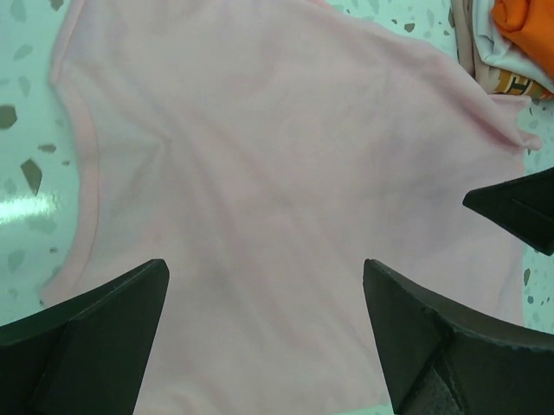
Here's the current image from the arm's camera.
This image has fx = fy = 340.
Estimate the camera's range to the spot at (324, 398). Measure in cm. Round it. Tell me briefly.

35 cm from the camera.

Tell me the distance from the viewpoint to the spot at (136, 118). Measure in cm. Round it. Tell me briefly.

Around 28 cm.

How far away from the viewer does the spot at (304, 183) sit, in cm? Round it. Answer in a sentence.

It's 34 cm away.

What is the depth value of the spot at (481, 151), in cm? Round it. Tell me briefly.

46 cm.

What depth does the camera see the spot at (97, 249) at, in cm? Round it. Tell me briefly.

Roughly 26 cm from the viewpoint.

ok so the spot at (183, 124) and the spot at (35, 236), which one is further away from the camera in this shot
Answer in a sentence.

I think the spot at (183, 124).

